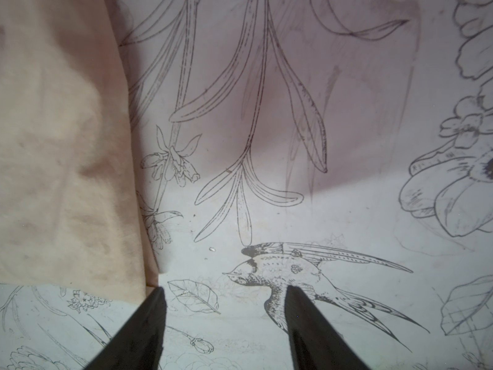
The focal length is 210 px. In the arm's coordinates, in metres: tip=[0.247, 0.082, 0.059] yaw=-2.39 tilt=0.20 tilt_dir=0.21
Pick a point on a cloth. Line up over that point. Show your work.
Cloth: at (40, 220)
Spot straight below the gripper: (242, 231)
Error right in the picture ≈ -0.151 m
Error up in the picture ≈ -0.001 m
Picture right, in the arm's axes = (cos(yaw), sin(yaw)) = (cos(-2.39), sin(-2.39)) = (-0.731, -0.683)
Picture up, in the arm's axes = (-sin(yaw), cos(yaw)) = (0.683, -0.731)
Move = error right * picture right + error up * picture up = -0.151 * (-0.731, -0.683) + (-0.001) * (0.683, -0.731) = (0.110, 0.104) m
Goal = tip + move = (0.247, 0.082) + (0.110, 0.104) = (0.357, 0.186) m
Distance to move = sqrt(0.110^2 + 0.104^2) = 0.151 m
Lined up to begin with (within 0.02 m)? 0.151 >= 0.02, so no
